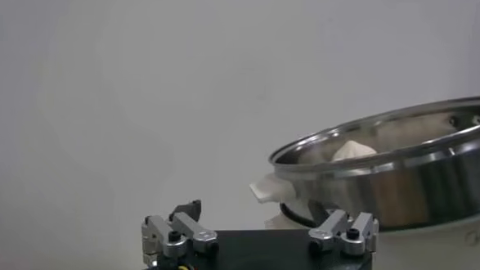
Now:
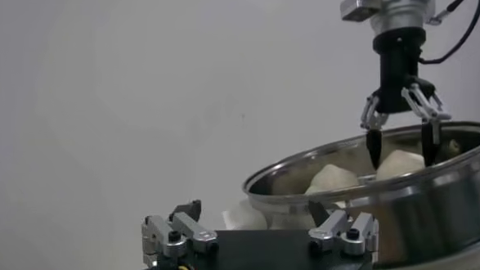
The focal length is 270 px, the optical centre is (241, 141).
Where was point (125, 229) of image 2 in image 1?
[153, 205]
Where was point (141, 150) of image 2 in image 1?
[167, 130]
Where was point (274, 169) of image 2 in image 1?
[298, 145]
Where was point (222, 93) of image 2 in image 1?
[244, 74]
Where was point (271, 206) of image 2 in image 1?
[298, 175]
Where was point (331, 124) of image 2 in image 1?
[351, 104]
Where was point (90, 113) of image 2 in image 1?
[118, 95]
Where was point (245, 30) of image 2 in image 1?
[266, 11]
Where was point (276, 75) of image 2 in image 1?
[297, 56]
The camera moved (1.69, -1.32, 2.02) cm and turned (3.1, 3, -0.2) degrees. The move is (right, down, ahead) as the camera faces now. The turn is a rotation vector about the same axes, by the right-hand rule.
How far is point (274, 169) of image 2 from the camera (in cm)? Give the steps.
Match in image 1: (298, 145)
Lens distortion: small
Corrected for the turn = (298, 145) rotated by (-3.1, -3, 0.2) degrees = (283, 160)
Disparity in x = 283 - 274 = 9 px, too small to triangulate
Depth by eye ≈ 44.7 cm
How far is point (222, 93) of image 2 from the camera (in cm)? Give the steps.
Match in image 1: (244, 74)
Lens distortion: small
Corrected for the turn = (244, 74) rotated by (-3.1, -3, 0.2) degrees = (230, 89)
Disparity in x = 230 - 222 = 8 px, too small to triangulate
Depth by eye ≈ 65.2 cm
